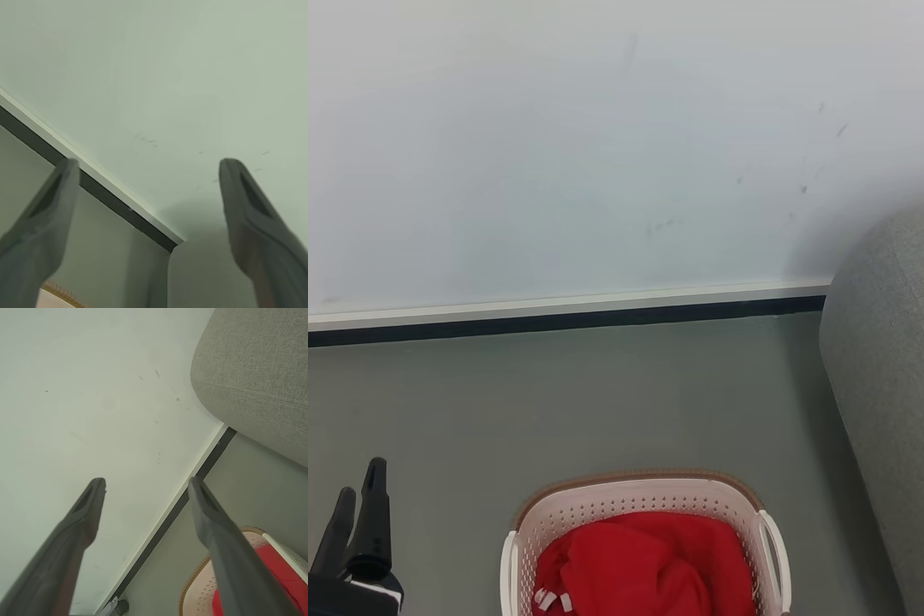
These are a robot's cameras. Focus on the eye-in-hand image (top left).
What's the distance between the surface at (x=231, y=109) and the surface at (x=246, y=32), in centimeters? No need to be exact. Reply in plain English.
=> The surface at (x=246, y=32) lies at a distance from the surface at (x=231, y=109) of about 15 centimeters.
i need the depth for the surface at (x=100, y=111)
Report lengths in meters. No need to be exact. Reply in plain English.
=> Seen from the camera, the surface at (x=100, y=111) lies at a depth of 0.68 meters.
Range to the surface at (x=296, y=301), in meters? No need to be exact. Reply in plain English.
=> From the viewpoint of this photo, the surface at (x=296, y=301) is 0.07 meters away.
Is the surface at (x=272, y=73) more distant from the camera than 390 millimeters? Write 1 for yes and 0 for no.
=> 1
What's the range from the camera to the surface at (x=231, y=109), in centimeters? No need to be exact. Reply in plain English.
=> The range from the camera to the surface at (x=231, y=109) is 68 centimeters.
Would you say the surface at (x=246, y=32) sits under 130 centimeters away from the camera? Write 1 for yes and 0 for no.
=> 1
